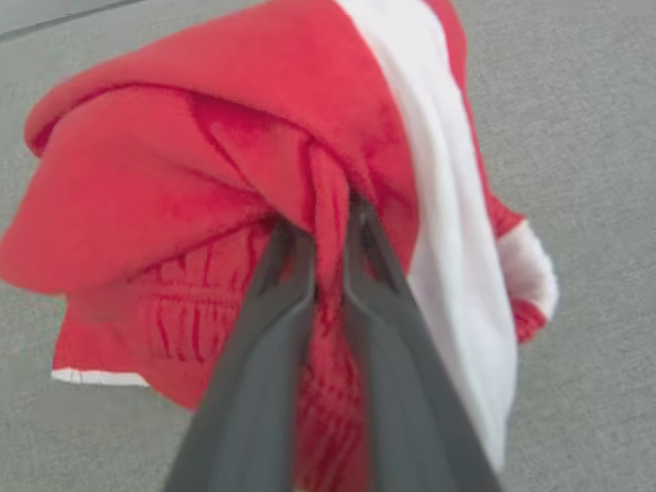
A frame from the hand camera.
The camera sees point (142, 472) at a depth of 29.2 cm.
The camera sees point (11, 60) at a depth of 36.9 cm.
The camera sees point (601, 90) at a depth of 31.8 cm.
